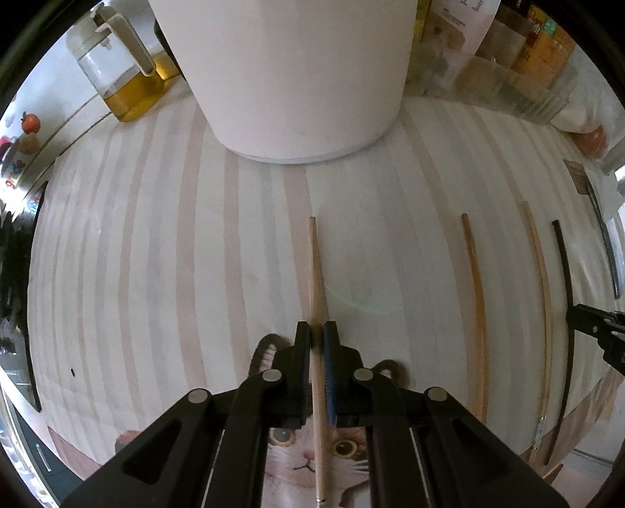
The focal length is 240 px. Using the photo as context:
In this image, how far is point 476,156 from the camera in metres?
0.147

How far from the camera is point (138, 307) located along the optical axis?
0.455ft

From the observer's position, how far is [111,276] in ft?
0.478

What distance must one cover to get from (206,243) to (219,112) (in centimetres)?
8.3

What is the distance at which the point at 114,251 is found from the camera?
0.150 meters

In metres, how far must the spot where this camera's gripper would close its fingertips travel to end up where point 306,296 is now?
0.019

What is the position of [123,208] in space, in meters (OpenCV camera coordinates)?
(-0.168, -0.051, 0.158)

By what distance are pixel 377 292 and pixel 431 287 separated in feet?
0.113

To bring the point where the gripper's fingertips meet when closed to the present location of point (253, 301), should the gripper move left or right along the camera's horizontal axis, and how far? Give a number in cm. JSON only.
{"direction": "left", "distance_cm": 3.5}

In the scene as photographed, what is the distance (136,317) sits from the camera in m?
0.137

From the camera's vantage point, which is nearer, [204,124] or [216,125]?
[216,125]

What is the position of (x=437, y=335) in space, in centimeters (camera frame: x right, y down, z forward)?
(7.4, 4.1, 12.4)

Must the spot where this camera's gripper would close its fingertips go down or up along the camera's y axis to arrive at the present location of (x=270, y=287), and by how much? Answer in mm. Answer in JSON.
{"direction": "up", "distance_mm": 23}

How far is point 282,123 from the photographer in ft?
0.365

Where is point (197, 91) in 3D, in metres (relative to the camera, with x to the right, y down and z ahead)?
(-0.069, -0.104, 0.101)

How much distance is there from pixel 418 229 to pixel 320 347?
9.2cm

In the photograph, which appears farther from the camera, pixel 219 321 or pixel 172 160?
pixel 172 160

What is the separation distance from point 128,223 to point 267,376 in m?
0.176

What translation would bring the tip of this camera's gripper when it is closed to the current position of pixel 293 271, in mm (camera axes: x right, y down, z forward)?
(-11, -32, 7)

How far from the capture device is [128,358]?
13.1 centimetres

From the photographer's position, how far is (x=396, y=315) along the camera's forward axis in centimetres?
12.9

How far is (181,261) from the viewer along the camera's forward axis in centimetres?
14.3

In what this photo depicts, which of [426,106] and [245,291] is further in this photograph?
[426,106]

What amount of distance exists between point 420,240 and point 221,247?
12.4 centimetres

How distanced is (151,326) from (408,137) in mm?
233
